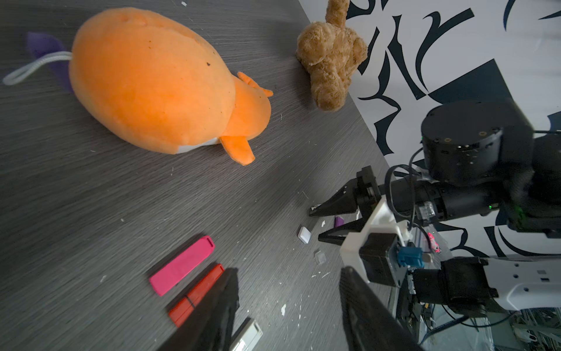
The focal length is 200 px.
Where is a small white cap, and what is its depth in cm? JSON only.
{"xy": [304, 234], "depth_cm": 29.1}
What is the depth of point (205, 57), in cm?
16.4
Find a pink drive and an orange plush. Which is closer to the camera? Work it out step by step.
Pink drive: at (178, 268), depth ≈ 17.9 cm
Orange plush: at (155, 83), depth ≈ 13.7 cm
Comparison: 13.7 < 17.9
Answer: orange plush
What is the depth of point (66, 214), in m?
0.152
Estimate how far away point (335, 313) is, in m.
0.292
